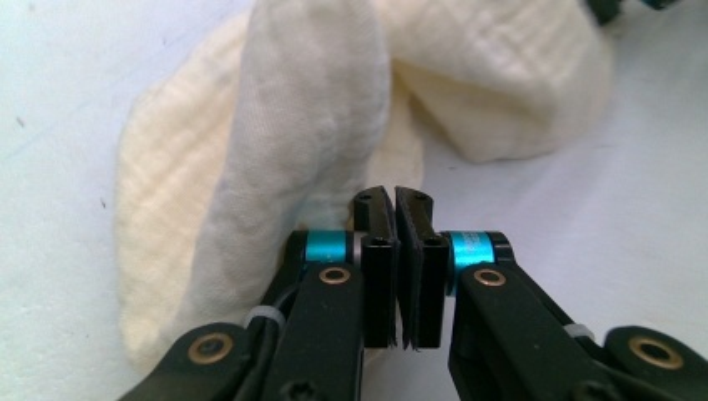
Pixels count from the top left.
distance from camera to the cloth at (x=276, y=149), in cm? I'd estimate 7.3 cm.
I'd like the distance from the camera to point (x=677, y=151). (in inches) Roughly 5.4 in from the viewpoint.
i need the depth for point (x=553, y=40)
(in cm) Around 10.1 cm.
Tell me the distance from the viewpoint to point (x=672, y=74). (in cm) Somewhere near 15.5 cm.
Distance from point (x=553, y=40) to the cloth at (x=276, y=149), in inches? Just about 3.3 in.
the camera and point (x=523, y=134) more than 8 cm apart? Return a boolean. True
